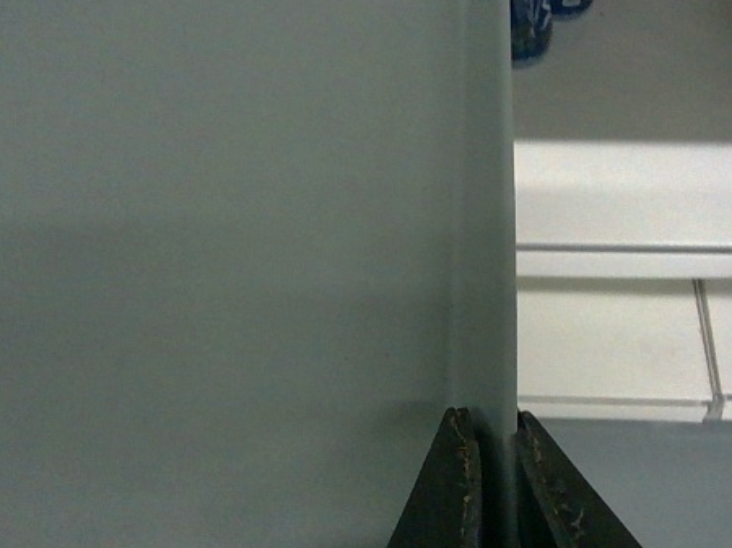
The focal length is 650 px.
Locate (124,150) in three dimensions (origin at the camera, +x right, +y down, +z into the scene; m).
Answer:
(-0.048, -0.025, 0.136)

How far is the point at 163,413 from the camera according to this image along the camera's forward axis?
110mm

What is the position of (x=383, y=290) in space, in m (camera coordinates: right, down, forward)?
(0.003, 0.003, 0.116)

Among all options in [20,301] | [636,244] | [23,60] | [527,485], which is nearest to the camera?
[527,485]

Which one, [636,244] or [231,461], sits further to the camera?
[636,244]

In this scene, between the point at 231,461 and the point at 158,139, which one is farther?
the point at 158,139

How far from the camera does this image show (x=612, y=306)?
79.9cm

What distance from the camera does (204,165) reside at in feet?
0.437

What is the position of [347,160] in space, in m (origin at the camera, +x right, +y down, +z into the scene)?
(-0.003, -0.023, 0.131)

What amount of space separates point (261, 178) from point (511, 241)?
54 mm

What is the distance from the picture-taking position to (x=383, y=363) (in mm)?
110

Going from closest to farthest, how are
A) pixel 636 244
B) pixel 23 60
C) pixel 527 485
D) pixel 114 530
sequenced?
pixel 527 485 < pixel 114 530 < pixel 23 60 < pixel 636 244

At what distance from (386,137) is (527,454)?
0.242ft

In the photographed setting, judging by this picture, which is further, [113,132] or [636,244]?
[636,244]

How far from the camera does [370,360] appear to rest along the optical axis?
0.363ft

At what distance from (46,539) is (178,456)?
0.075ft

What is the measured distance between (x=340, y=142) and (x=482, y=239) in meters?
0.040

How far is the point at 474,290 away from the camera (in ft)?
0.361

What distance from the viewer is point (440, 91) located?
0.138 metres

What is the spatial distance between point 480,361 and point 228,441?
0.139 feet

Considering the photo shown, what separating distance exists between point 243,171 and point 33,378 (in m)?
0.053

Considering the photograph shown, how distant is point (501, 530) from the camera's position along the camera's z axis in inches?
3.40

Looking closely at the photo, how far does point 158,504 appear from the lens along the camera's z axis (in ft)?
0.337
